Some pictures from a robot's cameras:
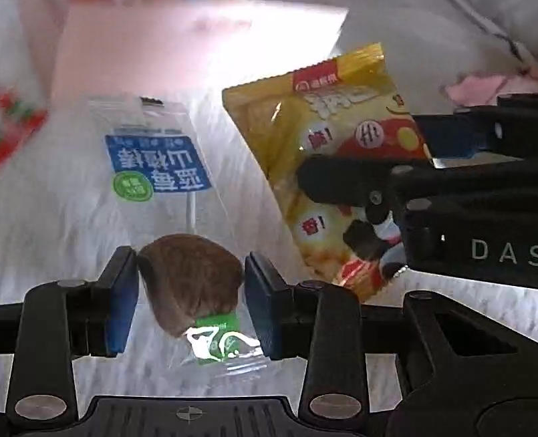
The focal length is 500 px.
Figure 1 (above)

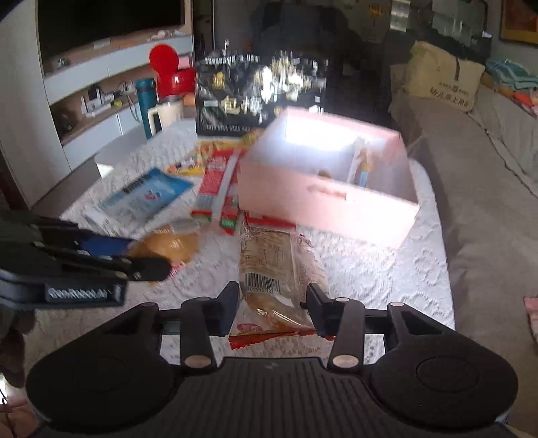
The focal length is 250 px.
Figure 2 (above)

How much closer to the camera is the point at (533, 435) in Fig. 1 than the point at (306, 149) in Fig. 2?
0.357 m
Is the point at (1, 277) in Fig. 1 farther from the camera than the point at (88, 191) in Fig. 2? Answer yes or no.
no
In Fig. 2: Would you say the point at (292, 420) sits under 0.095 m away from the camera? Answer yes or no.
yes
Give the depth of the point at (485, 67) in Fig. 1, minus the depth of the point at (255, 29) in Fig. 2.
-0.762 m
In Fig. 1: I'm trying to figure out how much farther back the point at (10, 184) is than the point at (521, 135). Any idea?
0.028 m
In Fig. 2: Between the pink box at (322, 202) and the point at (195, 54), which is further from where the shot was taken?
the point at (195, 54)
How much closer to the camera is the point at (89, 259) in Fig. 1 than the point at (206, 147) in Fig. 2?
0.150 m
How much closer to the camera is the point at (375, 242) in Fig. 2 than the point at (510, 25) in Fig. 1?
0.671 m
